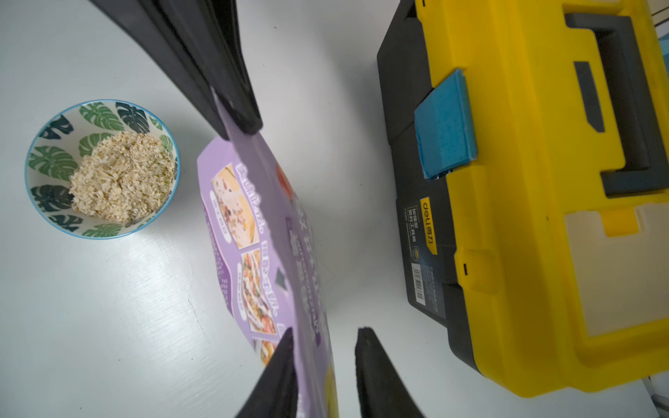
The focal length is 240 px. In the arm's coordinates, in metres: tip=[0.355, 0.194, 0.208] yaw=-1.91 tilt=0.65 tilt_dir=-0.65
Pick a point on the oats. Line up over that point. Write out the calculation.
Oats: at (121, 176)
Going straight down, the gripper lands at: (292, 275)
Gap right in the picture ≈ -0.171 m
Gap up in the picture ≈ 0.094 m
Picture right, in the arm's axes = (cos(yaw), sin(yaw)) = (cos(-1.91), sin(-1.91)) = (-0.333, -0.943)
Picture up, in the arm's axes = (-sin(yaw), cos(yaw)) = (0.943, -0.333)
Move = gap right × picture right + gap up × picture up = -0.171 × (-0.333, -0.943) + 0.094 × (0.943, -0.333) = (0.146, 0.130) m
Target = tip + move = (0.355, 0.194) + (0.146, 0.130) = (0.501, 0.324) m
Distance to move = √(0.146² + 0.130²) = 0.195 m
Lined up before moving (within 0.02 m)? 0.195 ≥ 0.02, so no
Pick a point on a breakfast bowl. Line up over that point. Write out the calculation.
Breakfast bowl: at (101, 168)
Going straight down, the gripper lands at: (292, 275)
Gap right in the picture ≈ -0.187 m
Gap up in the picture ≈ 0.100 m
Picture right, in the arm's axes = (cos(yaw), sin(yaw)) = (cos(-1.91), sin(-1.91)) = (-0.333, -0.943)
Picture up, in the arm's axes = (-sin(yaw), cos(yaw)) = (0.943, -0.333)
Move = gap right × picture right + gap up × picture up = -0.187 × (-0.333, -0.943) + 0.100 × (0.943, -0.333) = (0.157, 0.143) m
Target = tip + move = (0.355, 0.194) + (0.157, 0.143) = (0.512, 0.337) m
Distance to move = √(0.157² + 0.143²) = 0.212 m
Lined up before moving (within 0.02 m)? 0.212 ≥ 0.02, so no
